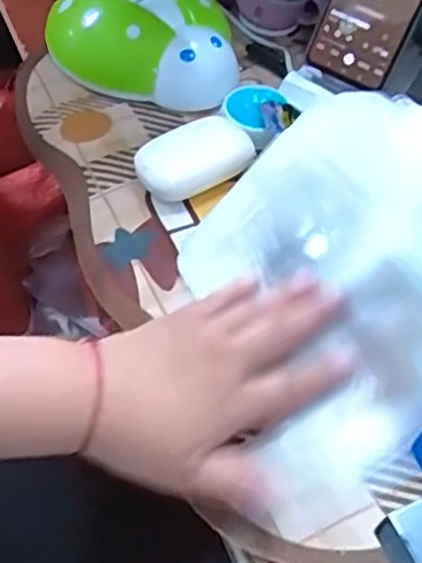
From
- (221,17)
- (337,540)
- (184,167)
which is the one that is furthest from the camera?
(221,17)

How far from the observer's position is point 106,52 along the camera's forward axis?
0.581 meters

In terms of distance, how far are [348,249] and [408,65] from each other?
286mm

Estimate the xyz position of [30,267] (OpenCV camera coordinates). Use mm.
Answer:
(-171, -13, 654)

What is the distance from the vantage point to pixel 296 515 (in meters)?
0.405

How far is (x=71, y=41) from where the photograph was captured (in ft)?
1.956

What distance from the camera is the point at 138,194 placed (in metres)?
0.529

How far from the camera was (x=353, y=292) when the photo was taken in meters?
0.444

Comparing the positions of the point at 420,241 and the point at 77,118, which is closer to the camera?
the point at 420,241

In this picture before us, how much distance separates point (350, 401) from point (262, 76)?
32.2 cm

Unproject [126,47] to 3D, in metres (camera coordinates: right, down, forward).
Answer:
(-0.071, -0.197, 0.572)

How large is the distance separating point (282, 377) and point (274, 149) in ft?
0.497

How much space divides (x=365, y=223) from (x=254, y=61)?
25.6cm

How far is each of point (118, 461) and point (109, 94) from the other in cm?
32.9

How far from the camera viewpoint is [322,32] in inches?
23.12

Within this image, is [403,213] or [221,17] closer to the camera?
[403,213]

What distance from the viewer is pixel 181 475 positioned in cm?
39.1

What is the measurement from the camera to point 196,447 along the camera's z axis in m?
0.393

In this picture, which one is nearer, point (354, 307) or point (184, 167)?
point (354, 307)

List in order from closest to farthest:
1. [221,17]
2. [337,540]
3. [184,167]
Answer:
1. [337,540]
2. [184,167]
3. [221,17]

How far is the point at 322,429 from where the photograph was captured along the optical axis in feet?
1.414

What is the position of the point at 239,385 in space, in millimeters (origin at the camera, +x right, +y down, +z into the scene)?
(16, 61, 417)

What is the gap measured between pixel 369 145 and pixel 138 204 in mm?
176
